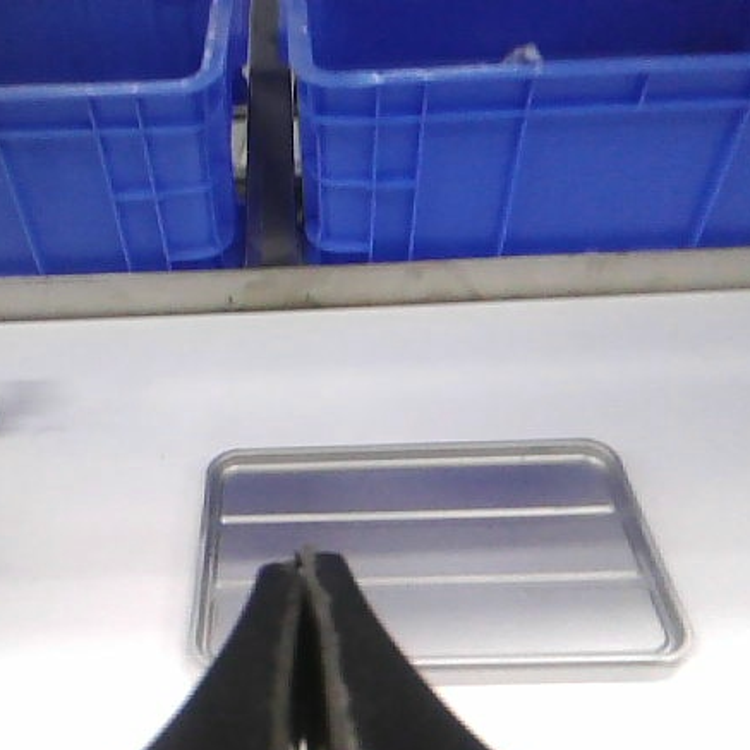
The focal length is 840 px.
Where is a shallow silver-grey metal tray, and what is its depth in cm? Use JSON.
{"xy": [496, 556], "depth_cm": 43.8}
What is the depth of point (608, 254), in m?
0.591
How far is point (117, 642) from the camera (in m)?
0.414
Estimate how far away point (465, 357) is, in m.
0.565
